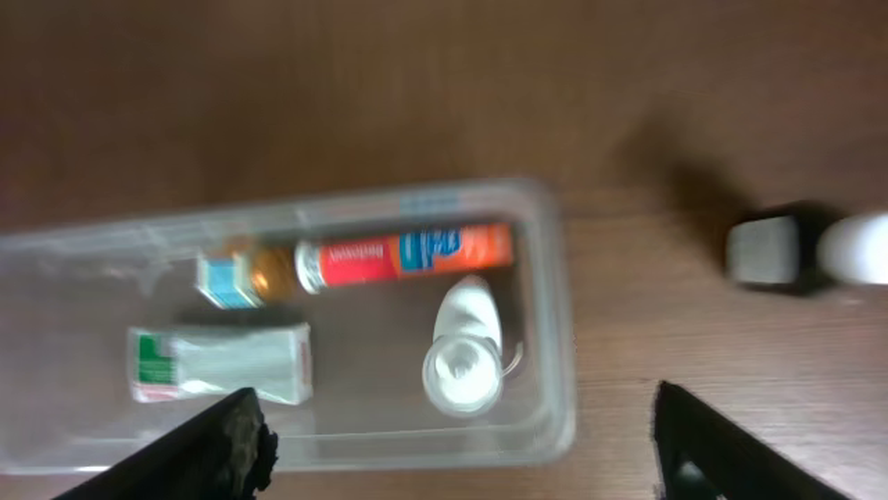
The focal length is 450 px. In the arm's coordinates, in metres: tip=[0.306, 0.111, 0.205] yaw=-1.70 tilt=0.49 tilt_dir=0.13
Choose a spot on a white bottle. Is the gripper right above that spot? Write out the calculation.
White bottle: pixel (464, 359)
Going straight down, the gripper lands at: (471, 340)
Gap right in the picture ≈ -0.003 m
Gap up in the picture ≈ -0.008 m
Picture right, in the arm's axes = (cos(yaw), sin(yaw)) = (cos(-1.70), sin(-1.70)) = (-0.129, -0.992)
Picture up, in the arm's axes = (-sin(yaw), cos(yaw)) = (0.992, -0.129)
Move = gap right × picture right + gap up × picture up = -0.003 × (-0.129, -0.992) + (-0.008) × (0.992, -0.129) = (-0.008, 0.004) m
New position = tip + move = (0.306, 0.111) + (-0.008, 0.004) = (0.298, 0.115) m
Length of the move = √((-0.008)² + 0.004²) = 0.009 m
Lined up (within 0.02 m)? 0.009 < 0.02, so yes
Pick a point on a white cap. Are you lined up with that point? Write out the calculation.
White cap: pixel (852, 249)
Going straight down, the gripper lands at: (471, 340)
Gap right in the picture ≈ 0.158 m
Gap up in the picture ≈ 0.041 m
Picture right, in the arm's axes = (cos(yaw), sin(yaw)) = (cos(-1.70), sin(-1.70)) = (-0.129, -0.992)
Picture up, in the arm's axes = (-sin(yaw), cos(yaw)) = (0.992, -0.129)
Move = gap right × picture right + gap up × picture up = 0.158 × (-0.129, -0.992) + 0.041 × (0.992, -0.129) = (0.020, -0.162) m
New position = tip + move = (0.306, 0.111) + (0.020, -0.162) = (0.326, -0.051) m
Length of the move = √(0.020² + (-0.162)²) = 0.163 m
Lined up (within 0.02 m)? 0.163 ≥ 0.02, so no
